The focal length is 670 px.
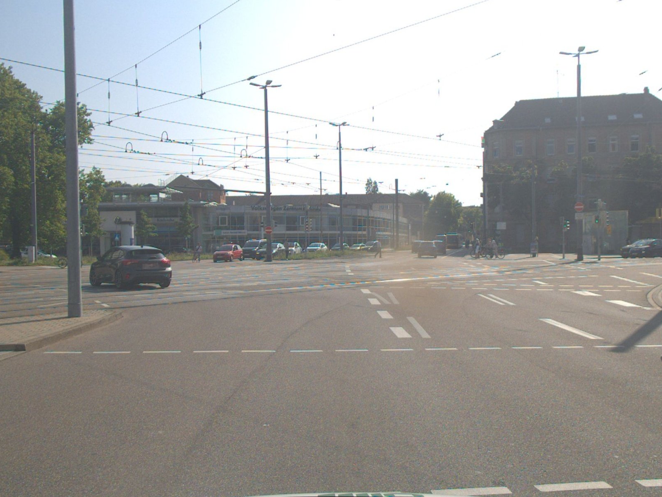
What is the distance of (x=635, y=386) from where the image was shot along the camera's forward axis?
7.45m

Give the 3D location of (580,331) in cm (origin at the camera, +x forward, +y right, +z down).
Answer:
(1227, 459, 145)

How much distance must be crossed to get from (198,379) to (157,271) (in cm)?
1554

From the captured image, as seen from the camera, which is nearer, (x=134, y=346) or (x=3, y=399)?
(x=3, y=399)

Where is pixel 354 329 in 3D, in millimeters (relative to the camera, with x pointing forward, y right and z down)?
(12463, 436, 1432)

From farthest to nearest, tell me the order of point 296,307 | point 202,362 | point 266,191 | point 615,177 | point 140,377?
point 615,177 > point 266,191 > point 296,307 > point 202,362 > point 140,377

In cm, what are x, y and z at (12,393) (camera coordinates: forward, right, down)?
(683, -324, 141)

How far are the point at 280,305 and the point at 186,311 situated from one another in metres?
2.48

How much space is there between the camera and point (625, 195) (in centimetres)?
7718

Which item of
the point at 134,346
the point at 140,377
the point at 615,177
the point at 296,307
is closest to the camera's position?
the point at 140,377

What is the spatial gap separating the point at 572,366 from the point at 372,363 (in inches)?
103

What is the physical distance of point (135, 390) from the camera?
22.9ft

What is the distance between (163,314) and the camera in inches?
573

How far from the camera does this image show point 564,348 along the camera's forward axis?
10158 millimetres

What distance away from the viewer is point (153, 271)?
74.1ft

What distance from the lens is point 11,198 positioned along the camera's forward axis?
218 feet

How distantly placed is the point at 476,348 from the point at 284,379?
3704 mm

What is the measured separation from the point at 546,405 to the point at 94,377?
497 centimetres

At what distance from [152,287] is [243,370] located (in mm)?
15951

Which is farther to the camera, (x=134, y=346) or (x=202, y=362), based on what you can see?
(x=134, y=346)

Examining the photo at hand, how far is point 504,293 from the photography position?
20.1m

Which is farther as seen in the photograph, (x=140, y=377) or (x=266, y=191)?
(x=266, y=191)

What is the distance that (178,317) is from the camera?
45.6ft
